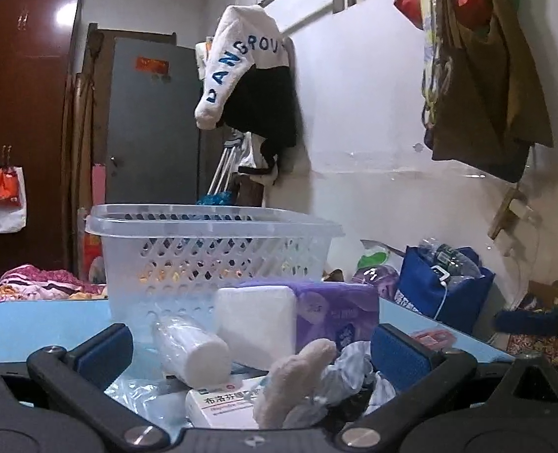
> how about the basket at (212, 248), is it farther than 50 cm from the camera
no
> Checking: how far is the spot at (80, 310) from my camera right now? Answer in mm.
The spot at (80, 310) sits about 403 mm away.
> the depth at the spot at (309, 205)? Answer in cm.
Roughly 155.4 cm.
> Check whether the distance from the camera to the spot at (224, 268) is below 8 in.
no
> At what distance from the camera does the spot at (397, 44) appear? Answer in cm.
Maybe 109.2 cm.
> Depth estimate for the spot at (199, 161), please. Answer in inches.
Close to 114.5 in.
